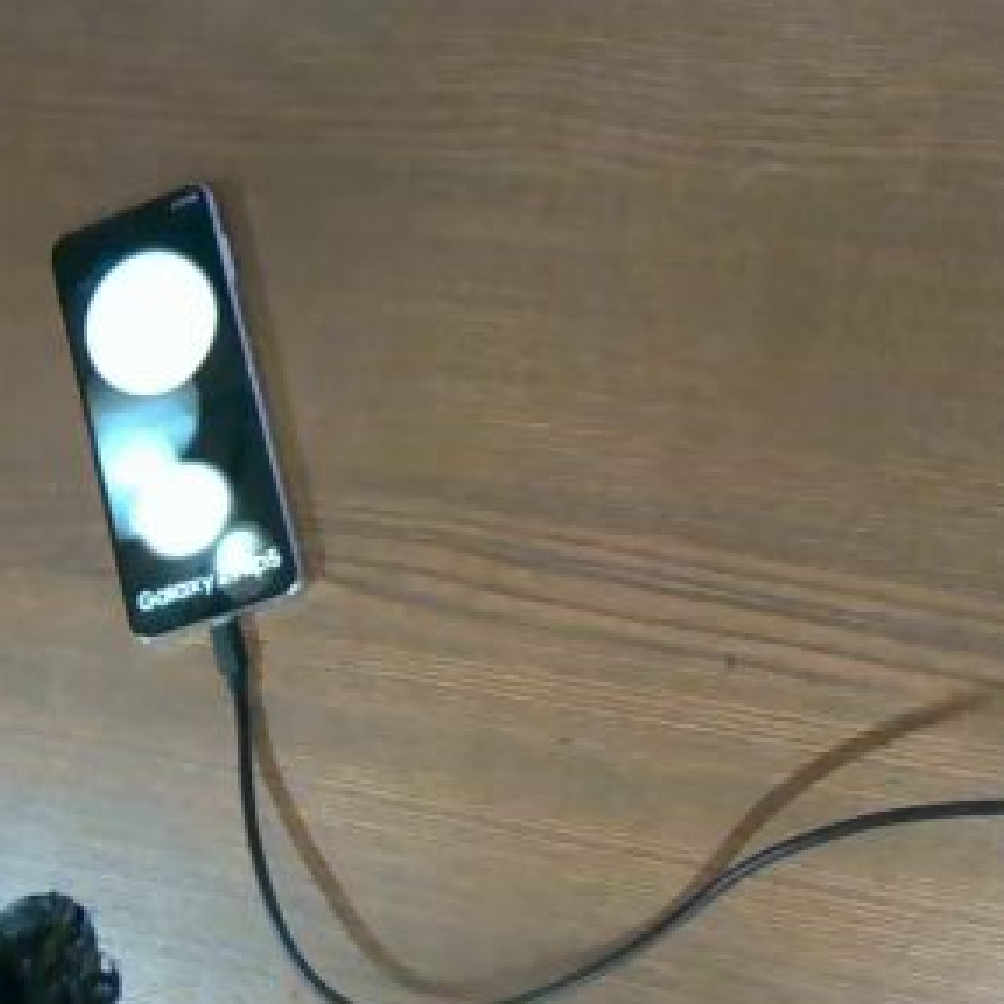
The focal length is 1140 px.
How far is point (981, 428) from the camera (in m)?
0.38
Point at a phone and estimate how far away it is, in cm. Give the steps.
Position in the image: (145, 267)
Edges: (127, 211), (221, 617)
Size in pixels = √((221 - 127)² + (617 - 211)²) = 417 px
Real size ≈ 16.5 cm
Distance from the camera = focal length · real size / size in pixels = 1140 · 16.5 / 417 = 45.1 cm
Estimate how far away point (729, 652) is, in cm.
38.3
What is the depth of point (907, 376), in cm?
38.3
